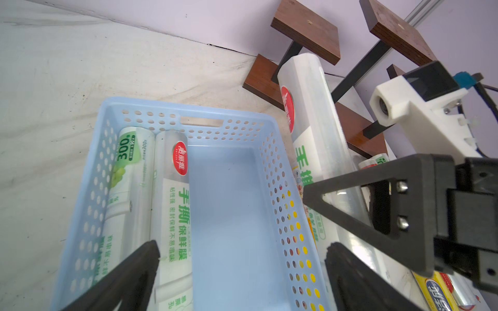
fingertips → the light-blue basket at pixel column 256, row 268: 20.5 centimeters
